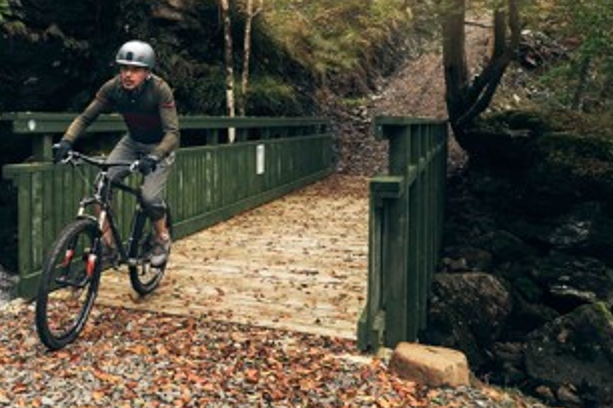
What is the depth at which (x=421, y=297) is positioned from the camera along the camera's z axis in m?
7.41

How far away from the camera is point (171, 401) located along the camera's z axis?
4.08 m

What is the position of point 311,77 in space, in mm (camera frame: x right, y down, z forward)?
(115, -4638, 20866)

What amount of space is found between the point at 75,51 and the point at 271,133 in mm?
5251

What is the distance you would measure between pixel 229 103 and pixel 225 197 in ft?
14.5

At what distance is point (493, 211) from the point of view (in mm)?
12805

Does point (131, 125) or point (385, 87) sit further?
point (385, 87)

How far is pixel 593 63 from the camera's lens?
56.3 feet

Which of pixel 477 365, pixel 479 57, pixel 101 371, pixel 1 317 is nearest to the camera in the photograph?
pixel 101 371

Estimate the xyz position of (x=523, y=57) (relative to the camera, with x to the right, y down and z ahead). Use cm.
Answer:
(843, -598, 2439)

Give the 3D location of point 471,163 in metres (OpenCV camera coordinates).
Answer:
(3.71, -1.03, 14.33)

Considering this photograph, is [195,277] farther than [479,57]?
No

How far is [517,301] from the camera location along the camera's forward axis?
10.4 metres

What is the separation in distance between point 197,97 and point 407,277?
34.1 feet

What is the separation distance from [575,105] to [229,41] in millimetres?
9282

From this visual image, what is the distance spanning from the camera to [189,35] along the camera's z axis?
50.1 feet

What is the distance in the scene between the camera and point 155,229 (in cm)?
560

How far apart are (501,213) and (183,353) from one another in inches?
363

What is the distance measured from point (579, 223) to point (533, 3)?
4076mm

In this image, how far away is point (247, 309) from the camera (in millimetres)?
5989

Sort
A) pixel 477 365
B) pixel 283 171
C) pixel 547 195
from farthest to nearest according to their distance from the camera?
1. pixel 283 171
2. pixel 547 195
3. pixel 477 365

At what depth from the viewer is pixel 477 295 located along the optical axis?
359 inches

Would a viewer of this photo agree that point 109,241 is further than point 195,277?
No
